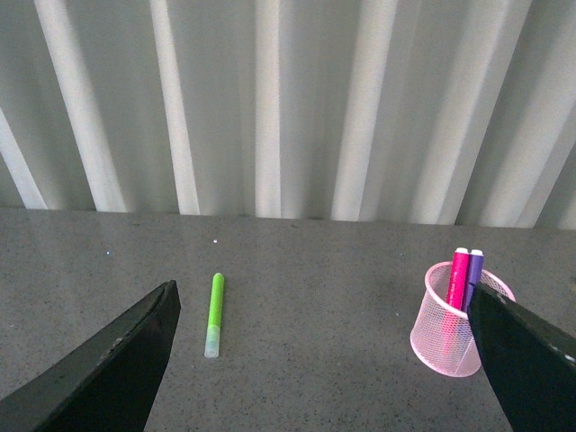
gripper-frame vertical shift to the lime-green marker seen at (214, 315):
Down by 10.2 in
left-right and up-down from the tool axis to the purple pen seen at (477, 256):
Right by 7.1 in / down by 5.5 in
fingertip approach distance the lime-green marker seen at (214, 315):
10.0 in
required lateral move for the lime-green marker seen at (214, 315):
Left
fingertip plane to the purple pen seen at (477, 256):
8.3 in
